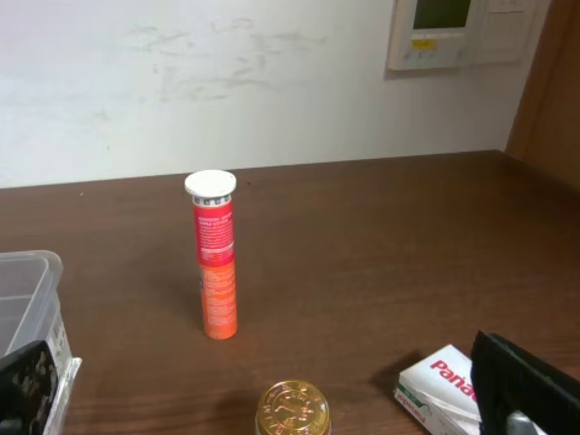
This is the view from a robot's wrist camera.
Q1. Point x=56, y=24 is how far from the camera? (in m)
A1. 0.466 m

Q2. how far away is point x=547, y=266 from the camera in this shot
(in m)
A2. 0.432 m

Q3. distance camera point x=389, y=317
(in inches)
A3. 14.0 in

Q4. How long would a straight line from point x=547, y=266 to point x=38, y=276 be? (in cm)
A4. 46.3 cm

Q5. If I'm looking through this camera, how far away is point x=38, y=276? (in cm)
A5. 24.8 cm

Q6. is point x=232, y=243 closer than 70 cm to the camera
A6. Yes

